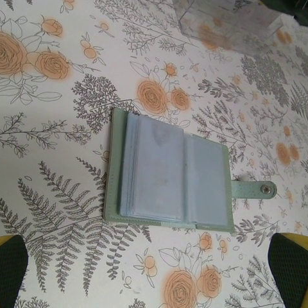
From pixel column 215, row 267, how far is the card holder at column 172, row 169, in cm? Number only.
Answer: 11.2
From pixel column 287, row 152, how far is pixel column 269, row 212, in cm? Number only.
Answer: 13.0
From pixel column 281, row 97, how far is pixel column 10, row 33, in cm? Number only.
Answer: 45.0
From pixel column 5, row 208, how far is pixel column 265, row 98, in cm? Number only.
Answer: 41.7
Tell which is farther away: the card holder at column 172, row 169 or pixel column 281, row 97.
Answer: pixel column 281, row 97
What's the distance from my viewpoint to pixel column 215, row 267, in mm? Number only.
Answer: 259
